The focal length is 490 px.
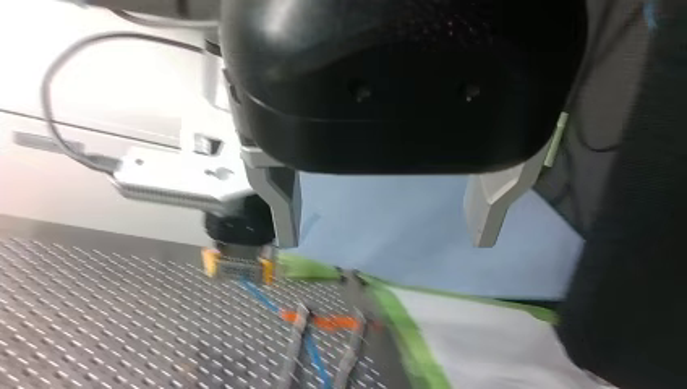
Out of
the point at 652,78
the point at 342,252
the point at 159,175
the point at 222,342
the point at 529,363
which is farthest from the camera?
the point at 342,252

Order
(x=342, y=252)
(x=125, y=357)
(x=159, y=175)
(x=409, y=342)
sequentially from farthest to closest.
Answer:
(x=342, y=252) → (x=409, y=342) → (x=125, y=357) → (x=159, y=175)

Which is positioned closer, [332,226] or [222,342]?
[222,342]

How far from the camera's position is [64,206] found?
1.013 meters

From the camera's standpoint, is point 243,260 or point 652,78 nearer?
point 243,260

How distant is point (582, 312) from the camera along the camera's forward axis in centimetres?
69.4

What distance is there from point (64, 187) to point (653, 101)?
1.042 m

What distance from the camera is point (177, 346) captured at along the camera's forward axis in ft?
1.409

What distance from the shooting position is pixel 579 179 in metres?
1.046

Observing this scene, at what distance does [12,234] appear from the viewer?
0.540 meters

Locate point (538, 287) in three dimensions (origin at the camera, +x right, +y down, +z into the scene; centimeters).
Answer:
(32.0, 13.1, 83.4)

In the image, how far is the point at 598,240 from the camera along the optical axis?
0.690 metres

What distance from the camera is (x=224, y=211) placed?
0.350 m

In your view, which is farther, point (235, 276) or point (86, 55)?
point (86, 55)

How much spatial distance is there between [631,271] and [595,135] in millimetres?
476

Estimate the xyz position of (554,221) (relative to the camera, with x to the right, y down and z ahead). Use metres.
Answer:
(0.424, 0.023, 1.017)

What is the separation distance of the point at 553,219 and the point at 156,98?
87.8 cm

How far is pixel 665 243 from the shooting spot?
617 millimetres

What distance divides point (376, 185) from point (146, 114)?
1.729ft

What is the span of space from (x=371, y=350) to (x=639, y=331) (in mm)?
367

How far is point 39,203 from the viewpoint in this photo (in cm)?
99.8

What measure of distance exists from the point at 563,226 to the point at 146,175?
89.1cm

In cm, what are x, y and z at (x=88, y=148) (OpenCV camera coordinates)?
(-53.9, -12.7, 102.3)
